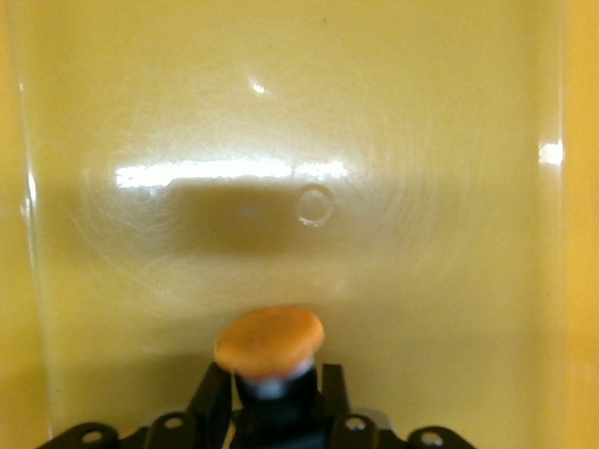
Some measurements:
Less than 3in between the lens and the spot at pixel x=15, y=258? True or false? false
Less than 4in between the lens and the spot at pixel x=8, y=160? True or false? false
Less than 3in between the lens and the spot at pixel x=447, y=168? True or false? false
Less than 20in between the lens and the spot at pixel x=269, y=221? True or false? true
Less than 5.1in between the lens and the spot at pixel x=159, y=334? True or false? false
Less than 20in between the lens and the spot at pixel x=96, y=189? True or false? true
